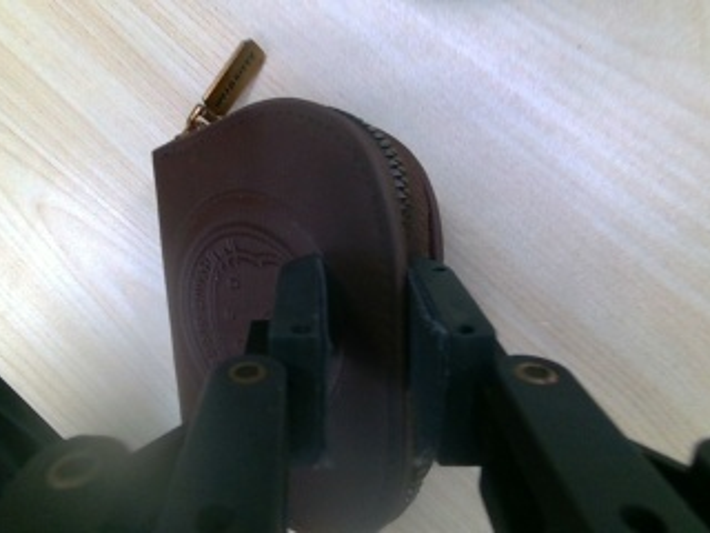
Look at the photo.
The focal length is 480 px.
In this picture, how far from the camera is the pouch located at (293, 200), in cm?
The camera is 10.3 cm from the pouch located at (293, 200).

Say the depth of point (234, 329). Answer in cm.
Its depth is about 12.4 cm.

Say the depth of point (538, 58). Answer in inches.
I'd say 5.3 in.

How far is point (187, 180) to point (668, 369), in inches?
Approximately 5.7 in.

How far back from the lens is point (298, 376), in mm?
Depth: 73 mm.

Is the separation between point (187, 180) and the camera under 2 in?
nope

